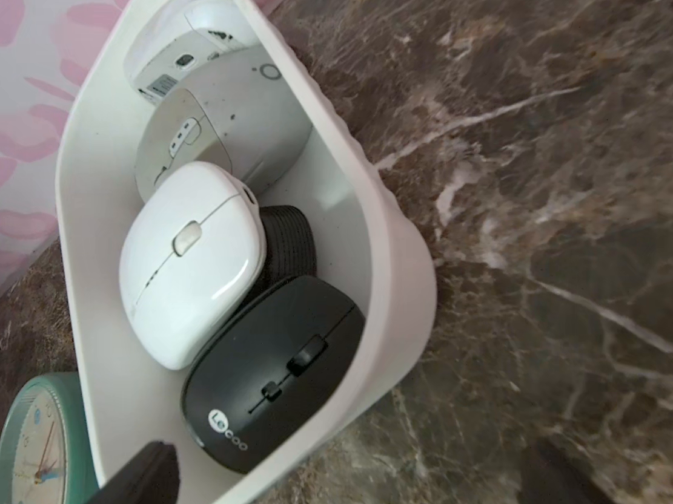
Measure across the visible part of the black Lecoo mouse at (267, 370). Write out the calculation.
Real span ≈ 8.5 cm
Endpoints: (197, 441), (345, 294)
Span in pixels = √((345 − 197)² + (441 − 294)²) = 209 px
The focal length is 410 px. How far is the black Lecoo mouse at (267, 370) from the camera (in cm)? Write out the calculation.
Depth = focal length × real span / span in pixels = 410 × 8.5 / 209 = 16.7 cm
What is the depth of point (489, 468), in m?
0.146
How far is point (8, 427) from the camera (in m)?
0.301
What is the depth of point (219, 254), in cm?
16.2
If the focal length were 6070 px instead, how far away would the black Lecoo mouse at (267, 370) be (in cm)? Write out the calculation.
Depth = focal length × real span / span in pixels = 6070 × 8.5 / 209 = 246.9 cm
